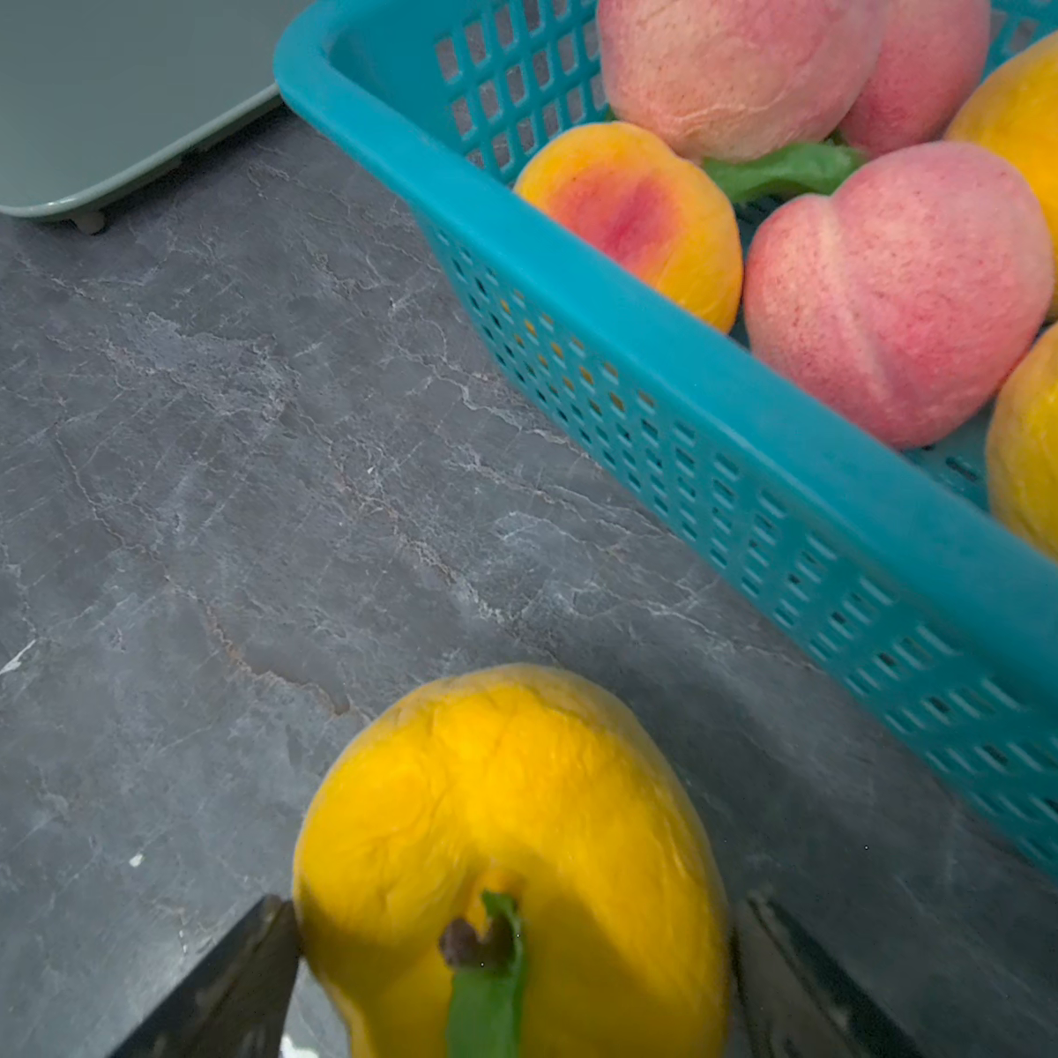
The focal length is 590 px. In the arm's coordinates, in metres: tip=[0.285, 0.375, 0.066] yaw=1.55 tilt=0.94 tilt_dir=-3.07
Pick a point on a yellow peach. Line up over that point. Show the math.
Yellow peach: at (504, 795)
Where the gripper would land: (519, 864)
Error right in the image ≈ -0.001 m
Error up in the image ≈ 0.008 m
Image right, in the arm's axes = (cos(yaw), sin(yaw)) = (cos(1.55), sin(1.55)) = (0.021, 1.000)
Image up, in the arm's axes = (-sin(yaw), cos(yaw)) = (-1.000, 0.021)
Move = error right × image right + error up × image up = -0.001 × (0.021, 1.000) + 0.008 × (-1.000, 0.021) = (-0.008, -0.001) m
Goal = tip + move = (0.285, 0.375) + (-0.008, -0.001) = (0.277, 0.374) m
Length of the move = √((-0.008)² + (-0.001)²) = 0.008 m
Lined up before the move (within 0.02 m)? 0.008 < 0.02, so yes
